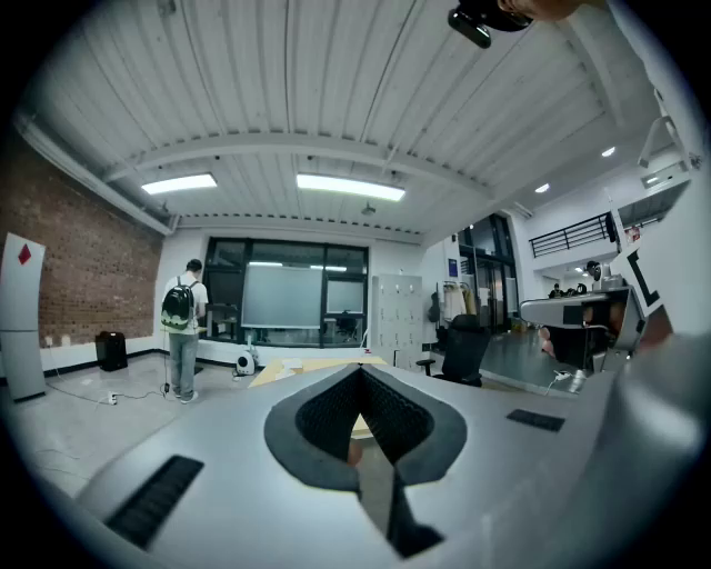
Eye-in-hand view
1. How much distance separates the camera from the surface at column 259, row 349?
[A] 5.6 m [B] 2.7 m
B
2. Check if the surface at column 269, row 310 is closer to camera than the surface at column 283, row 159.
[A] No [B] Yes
A
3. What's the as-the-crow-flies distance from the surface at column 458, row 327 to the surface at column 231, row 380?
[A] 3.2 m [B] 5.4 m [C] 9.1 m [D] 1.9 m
A
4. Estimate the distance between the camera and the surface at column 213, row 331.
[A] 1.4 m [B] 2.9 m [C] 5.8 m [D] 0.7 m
B
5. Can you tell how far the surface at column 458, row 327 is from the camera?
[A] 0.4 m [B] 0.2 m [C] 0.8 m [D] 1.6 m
D
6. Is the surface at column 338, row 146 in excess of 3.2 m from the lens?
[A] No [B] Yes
A
